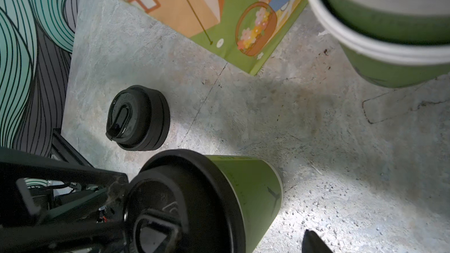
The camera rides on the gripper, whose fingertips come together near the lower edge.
The lateral correction needed for the green paper cup @ column 263, row 209 is to the right.
Along where the gripper points, the separation between its tips and the green paper cup @ column 263, row 209 is 3.6 cm.
